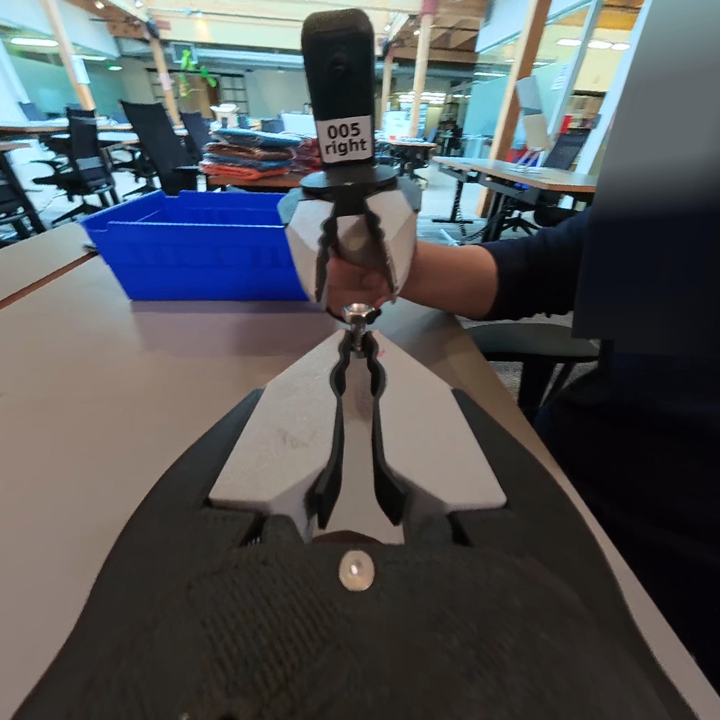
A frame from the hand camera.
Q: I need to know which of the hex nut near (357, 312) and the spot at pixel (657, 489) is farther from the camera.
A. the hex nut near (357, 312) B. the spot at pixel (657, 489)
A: B
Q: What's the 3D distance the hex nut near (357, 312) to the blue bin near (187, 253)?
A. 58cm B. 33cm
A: B
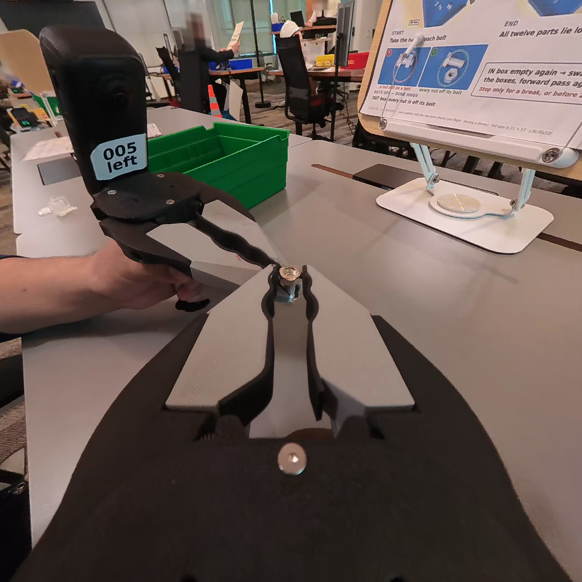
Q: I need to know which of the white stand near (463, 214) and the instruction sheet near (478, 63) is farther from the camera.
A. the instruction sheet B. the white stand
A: B
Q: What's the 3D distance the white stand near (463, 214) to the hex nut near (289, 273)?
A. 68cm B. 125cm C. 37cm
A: C
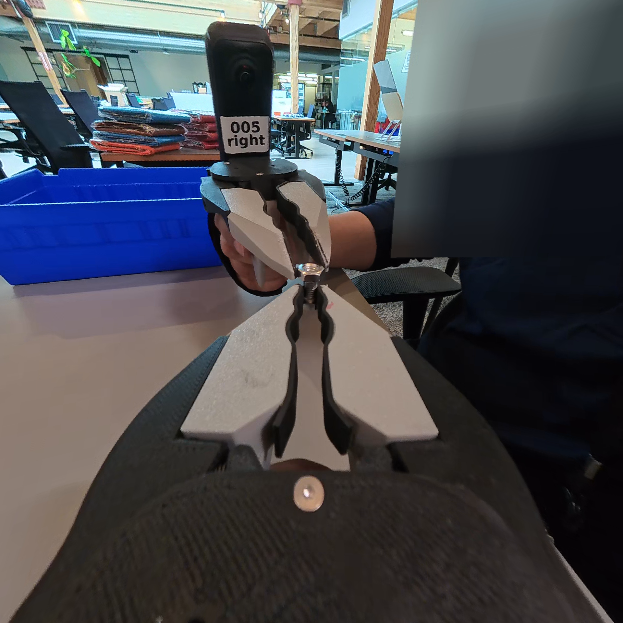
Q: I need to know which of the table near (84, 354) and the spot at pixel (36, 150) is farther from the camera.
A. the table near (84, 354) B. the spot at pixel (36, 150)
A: B
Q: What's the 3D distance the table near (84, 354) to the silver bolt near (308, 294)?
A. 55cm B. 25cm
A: B
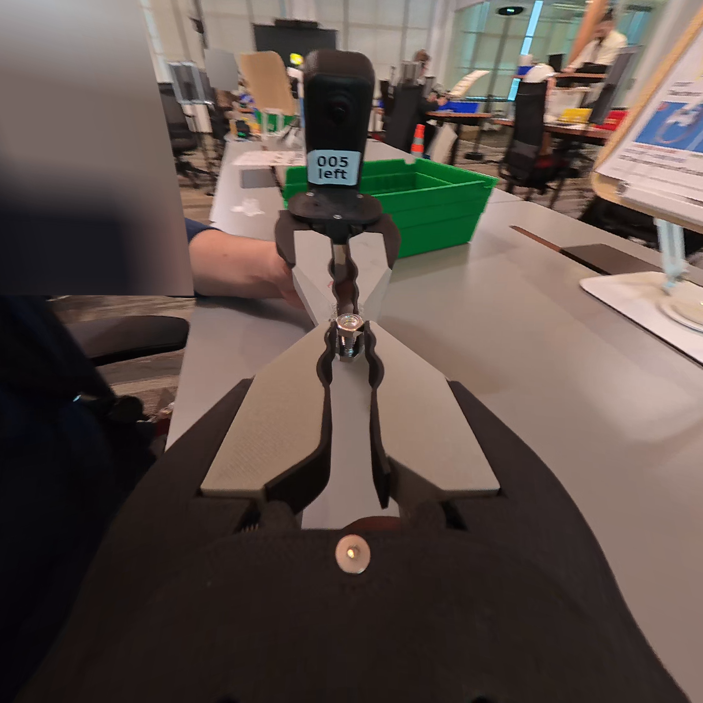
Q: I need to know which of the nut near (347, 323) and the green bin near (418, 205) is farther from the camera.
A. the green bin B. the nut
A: A
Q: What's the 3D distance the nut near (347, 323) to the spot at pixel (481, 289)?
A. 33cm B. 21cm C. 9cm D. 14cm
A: A
